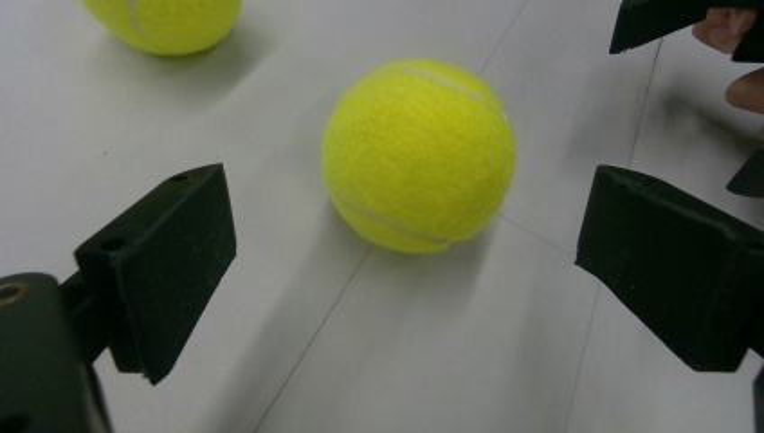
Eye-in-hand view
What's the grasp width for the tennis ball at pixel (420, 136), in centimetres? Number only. 6.1
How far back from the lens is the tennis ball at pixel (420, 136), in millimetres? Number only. 110
